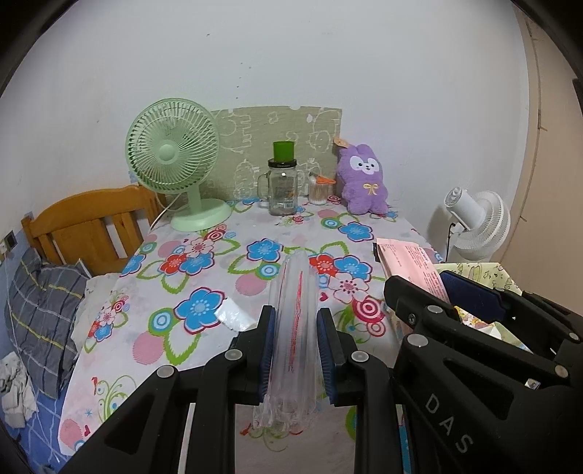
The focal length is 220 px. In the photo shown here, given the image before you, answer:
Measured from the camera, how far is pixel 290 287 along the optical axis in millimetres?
122

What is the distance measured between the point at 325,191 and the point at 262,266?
1.057 feet

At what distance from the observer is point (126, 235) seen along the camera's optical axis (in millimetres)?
639

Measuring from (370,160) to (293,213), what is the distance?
10.77 inches

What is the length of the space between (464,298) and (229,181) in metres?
0.658

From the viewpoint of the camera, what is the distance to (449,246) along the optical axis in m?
0.698

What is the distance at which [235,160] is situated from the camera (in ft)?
1.981

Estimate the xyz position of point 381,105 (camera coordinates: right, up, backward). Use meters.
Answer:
(0.270, 0.459, -0.540)

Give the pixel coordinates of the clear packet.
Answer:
(294, 328)

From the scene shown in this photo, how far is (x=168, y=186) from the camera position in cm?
41.4

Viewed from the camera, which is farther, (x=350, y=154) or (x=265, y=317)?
(x=350, y=154)

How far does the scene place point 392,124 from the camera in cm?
57.7

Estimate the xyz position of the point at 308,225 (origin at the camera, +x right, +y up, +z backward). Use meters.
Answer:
(0.034, 0.069, -0.527)

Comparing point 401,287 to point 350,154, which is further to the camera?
point 350,154

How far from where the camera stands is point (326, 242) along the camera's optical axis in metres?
0.467

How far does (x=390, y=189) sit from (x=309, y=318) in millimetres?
732

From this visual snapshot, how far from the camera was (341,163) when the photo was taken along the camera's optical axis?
0.585 metres

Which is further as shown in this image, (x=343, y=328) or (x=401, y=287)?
(x=343, y=328)
